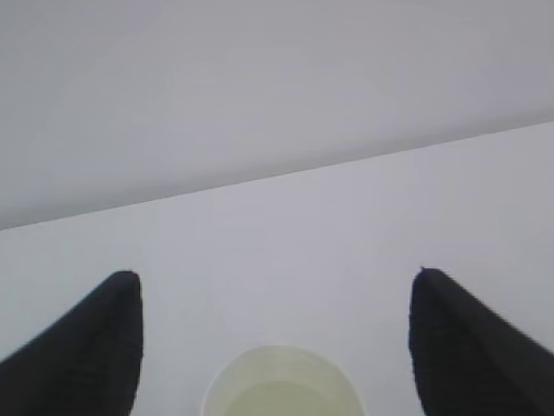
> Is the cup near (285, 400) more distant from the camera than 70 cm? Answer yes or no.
No
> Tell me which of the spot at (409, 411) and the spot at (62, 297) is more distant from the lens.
The spot at (62, 297) is farther.
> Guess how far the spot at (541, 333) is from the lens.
It's 36.3 cm away.
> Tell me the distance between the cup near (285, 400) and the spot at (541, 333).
Roughly 19.1 cm.
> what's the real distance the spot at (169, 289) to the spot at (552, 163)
Close to 36.5 cm.
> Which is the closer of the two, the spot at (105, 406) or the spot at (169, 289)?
Should be the spot at (105, 406).
